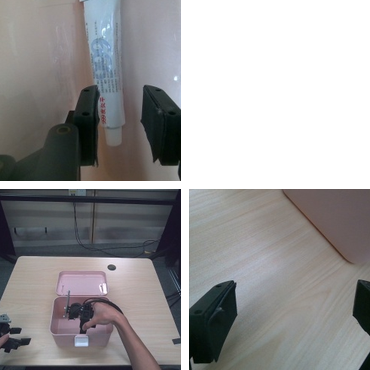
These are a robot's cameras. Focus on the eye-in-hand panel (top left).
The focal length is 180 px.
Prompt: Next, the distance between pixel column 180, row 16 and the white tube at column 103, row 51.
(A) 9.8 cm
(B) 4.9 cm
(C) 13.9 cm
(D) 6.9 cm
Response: D

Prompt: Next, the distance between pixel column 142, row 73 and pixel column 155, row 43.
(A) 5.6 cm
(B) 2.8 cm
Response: B

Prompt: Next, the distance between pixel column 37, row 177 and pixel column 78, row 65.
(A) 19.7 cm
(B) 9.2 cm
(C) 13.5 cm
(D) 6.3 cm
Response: C

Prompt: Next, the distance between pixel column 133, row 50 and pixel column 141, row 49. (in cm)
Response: 0.7 cm.

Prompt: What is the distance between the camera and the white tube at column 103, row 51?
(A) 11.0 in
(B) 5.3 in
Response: B

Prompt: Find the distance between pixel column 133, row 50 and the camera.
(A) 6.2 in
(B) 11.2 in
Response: A

